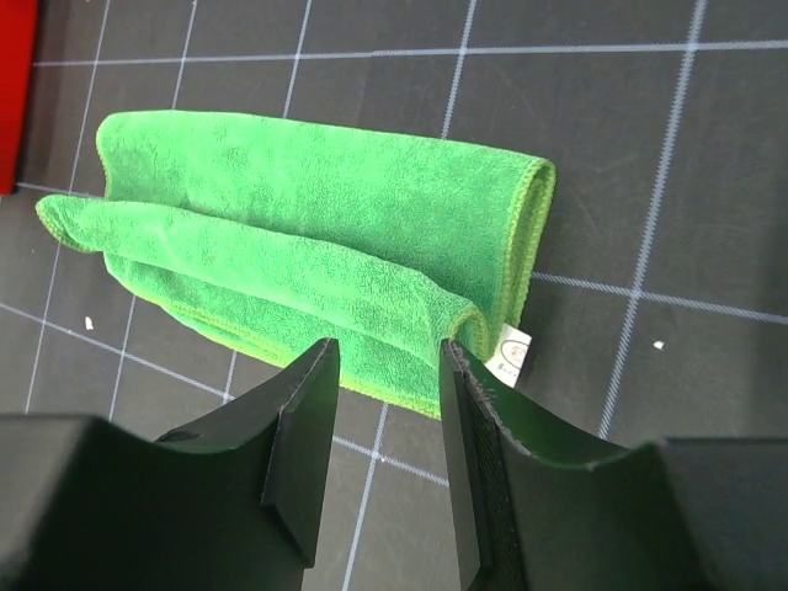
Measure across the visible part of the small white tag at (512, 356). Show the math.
True size ≈ 1.4 cm
Endpoints: (495, 349), (524, 362)
Apparent size = √((524 - 495)² + (362 - 349)²) = 32 px
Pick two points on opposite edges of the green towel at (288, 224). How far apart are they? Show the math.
True size ≈ 13.8 cm
Endpoints: (254, 356), (314, 125)
Apparent size = √((314 - 254)² + (356 - 125)²) = 239 px
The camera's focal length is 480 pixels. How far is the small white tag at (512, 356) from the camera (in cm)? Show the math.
Depth = focal length · true size / apparent size = 480 · 1.4 / 32 = 21.0 cm
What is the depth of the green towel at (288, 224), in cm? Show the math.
Depth = focal length · true size / apparent size = 480 · 13.8 / 239 = 27.7 cm
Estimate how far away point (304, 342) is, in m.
0.27
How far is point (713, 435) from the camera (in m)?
0.19
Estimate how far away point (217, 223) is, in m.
0.25
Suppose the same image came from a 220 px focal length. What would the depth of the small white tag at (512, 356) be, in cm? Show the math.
Depth = focal length · true size / apparent size = 220 · 1.4 / 32 = 9.6 cm
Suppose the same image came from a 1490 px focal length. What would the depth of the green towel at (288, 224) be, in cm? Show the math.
Depth = focal length · true size / apparent size = 1490 · 13.8 / 239 = 86.0 cm
